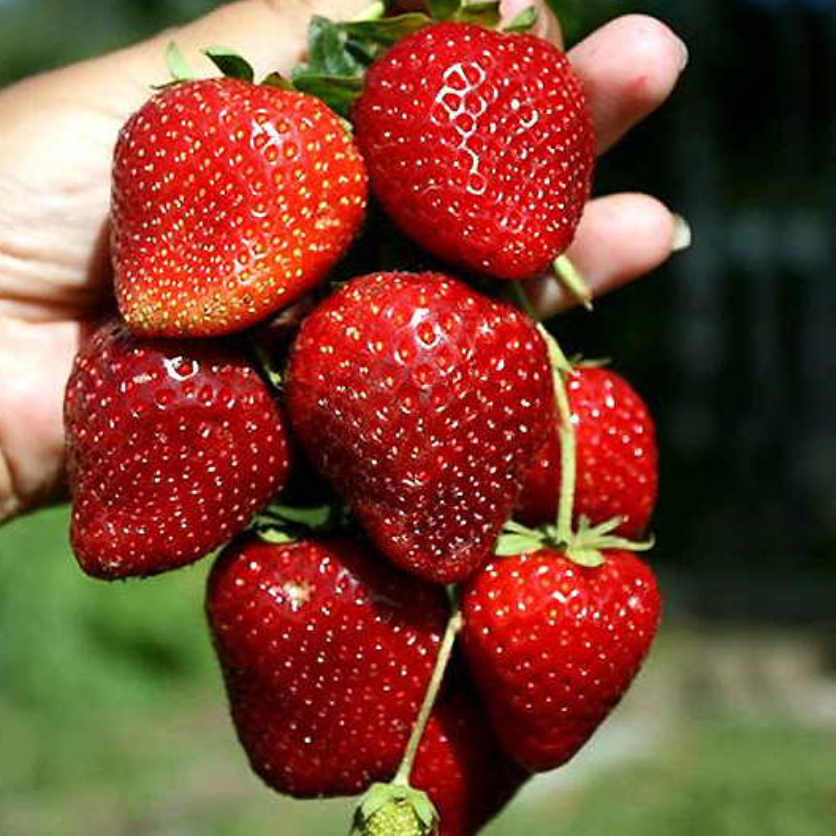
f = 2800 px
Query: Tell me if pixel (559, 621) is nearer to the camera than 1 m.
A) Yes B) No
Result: A
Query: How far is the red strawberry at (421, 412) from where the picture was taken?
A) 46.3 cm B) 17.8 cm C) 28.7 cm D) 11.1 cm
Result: A
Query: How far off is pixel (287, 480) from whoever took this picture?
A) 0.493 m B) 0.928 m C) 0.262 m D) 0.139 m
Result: A
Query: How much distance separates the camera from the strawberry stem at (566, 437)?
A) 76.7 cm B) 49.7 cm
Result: B
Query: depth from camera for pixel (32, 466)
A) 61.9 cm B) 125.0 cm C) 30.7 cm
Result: A
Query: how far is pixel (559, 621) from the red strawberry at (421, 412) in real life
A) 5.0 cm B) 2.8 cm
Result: A
